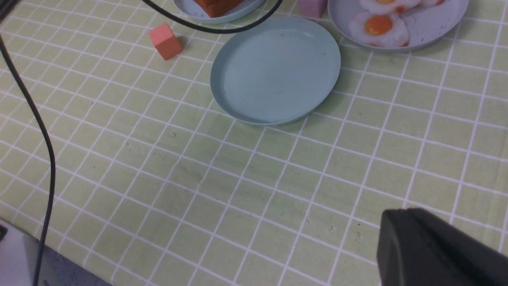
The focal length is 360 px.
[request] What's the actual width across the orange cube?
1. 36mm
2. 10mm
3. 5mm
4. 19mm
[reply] 1.
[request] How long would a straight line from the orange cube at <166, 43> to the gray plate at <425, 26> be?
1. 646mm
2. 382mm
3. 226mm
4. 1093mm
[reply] 2.
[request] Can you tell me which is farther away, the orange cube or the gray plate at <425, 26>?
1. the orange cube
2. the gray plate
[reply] 1.
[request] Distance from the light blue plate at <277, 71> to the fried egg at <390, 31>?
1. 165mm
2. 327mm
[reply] 1.
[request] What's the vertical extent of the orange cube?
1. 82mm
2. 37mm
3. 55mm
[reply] 2.
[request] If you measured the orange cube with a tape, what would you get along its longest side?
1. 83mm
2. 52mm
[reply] 2.
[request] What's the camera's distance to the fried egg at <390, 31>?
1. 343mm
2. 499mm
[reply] 2.
